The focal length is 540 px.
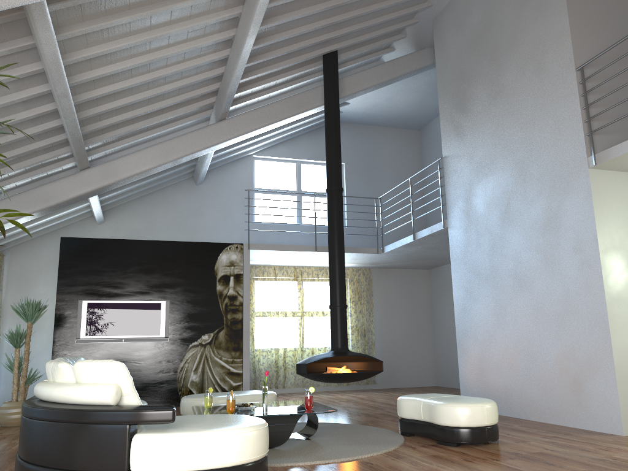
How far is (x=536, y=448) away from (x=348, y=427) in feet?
6.43

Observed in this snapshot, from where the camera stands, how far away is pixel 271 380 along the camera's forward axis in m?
14.5

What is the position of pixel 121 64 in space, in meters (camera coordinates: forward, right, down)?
(5.57, -1.97, -1.75)

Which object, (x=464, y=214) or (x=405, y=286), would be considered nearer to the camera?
(x=464, y=214)

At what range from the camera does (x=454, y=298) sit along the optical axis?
297 inches

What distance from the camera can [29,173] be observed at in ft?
23.3

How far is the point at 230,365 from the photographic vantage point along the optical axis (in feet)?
28.7

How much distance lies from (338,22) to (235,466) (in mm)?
5882

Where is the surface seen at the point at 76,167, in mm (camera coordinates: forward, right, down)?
(7703, -3366, -960)

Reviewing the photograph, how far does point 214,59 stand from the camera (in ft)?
21.0

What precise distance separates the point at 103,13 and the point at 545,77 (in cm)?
455

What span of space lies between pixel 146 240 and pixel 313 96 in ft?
11.5

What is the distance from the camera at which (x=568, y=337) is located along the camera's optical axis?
5512 millimetres

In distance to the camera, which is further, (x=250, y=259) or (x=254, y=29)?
(x=250, y=259)

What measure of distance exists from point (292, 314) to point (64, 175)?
9286 mm

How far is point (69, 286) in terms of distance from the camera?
8.27m

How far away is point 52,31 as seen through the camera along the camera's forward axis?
4.16 metres

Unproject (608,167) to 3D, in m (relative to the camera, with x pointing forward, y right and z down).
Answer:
(5.34, 2.89, -0.67)

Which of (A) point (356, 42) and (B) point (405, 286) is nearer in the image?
(A) point (356, 42)

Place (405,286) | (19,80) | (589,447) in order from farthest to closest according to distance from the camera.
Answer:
(405,286) → (19,80) → (589,447)

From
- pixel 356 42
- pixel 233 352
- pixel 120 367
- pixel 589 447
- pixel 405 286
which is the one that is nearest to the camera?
pixel 120 367

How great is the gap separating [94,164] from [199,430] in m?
5.69

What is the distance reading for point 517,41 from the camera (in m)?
6.47
